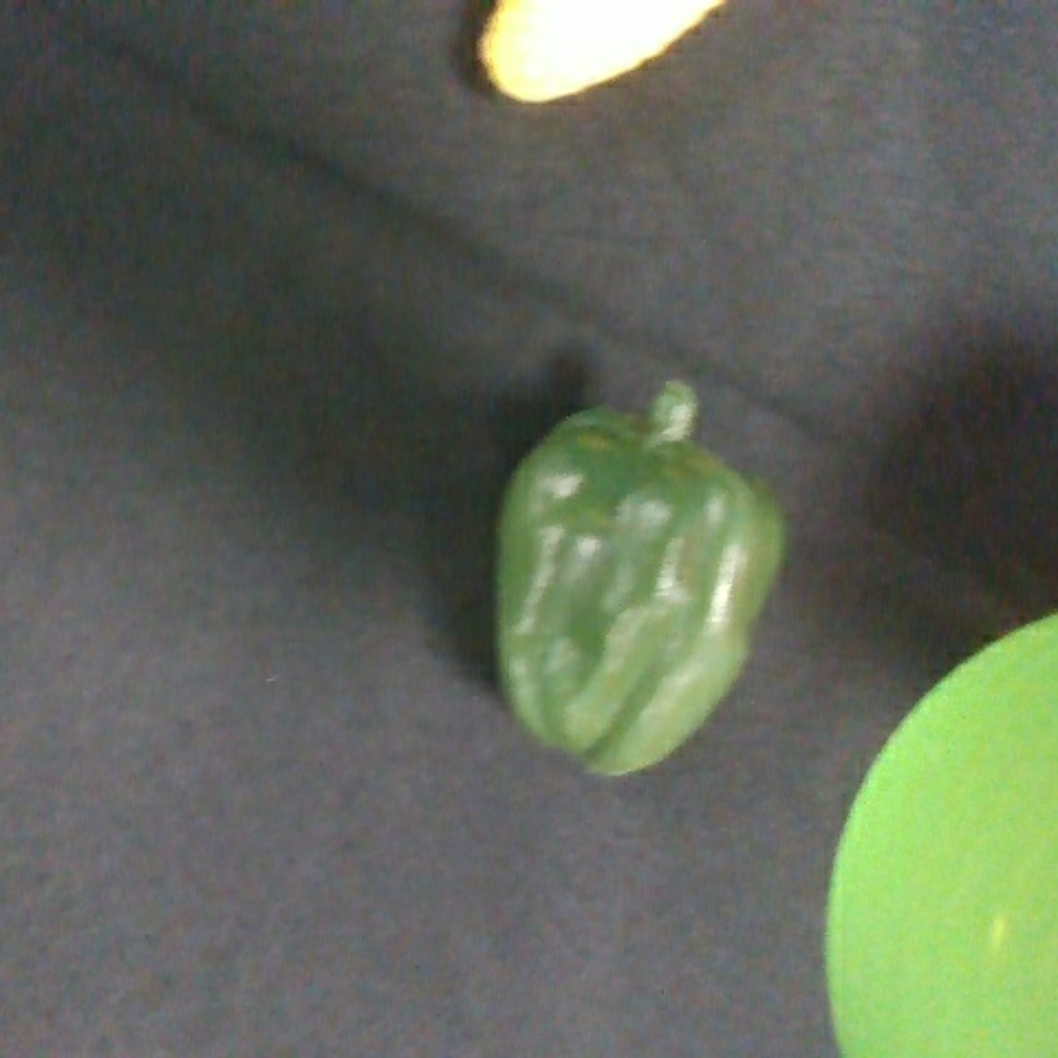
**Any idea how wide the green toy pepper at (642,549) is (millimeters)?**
Around 53 millimeters.

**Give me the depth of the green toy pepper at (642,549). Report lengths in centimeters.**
Around 21.2 centimeters.

